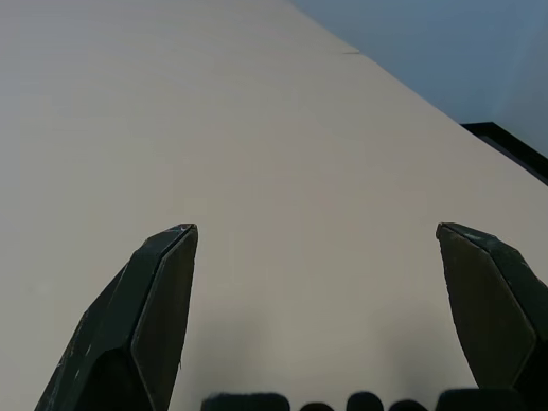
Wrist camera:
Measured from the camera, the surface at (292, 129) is 32.3 cm away.
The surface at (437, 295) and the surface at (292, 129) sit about 17.3 cm from each other.
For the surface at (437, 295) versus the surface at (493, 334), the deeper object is the surface at (437, 295).
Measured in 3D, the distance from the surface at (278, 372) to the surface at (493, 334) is 9.3 cm.
